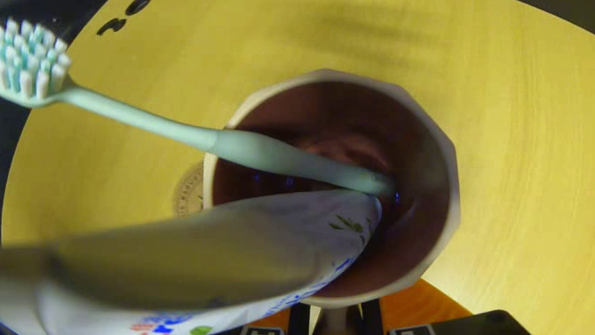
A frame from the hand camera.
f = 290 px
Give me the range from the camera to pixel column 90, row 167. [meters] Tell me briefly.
Measured from the camera, pixel column 90, row 167 is 0.29 m away.
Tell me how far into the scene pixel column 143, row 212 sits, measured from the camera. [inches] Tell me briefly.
From the viewpoint of this photo, pixel column 143, row 212 is 10 in away.
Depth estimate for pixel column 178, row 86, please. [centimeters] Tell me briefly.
Seen from the camera, pixel column 178, row 86 lies at a depth of 29 cm.
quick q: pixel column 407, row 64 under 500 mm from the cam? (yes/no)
Yes.
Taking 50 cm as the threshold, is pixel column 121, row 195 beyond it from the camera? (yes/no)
No.
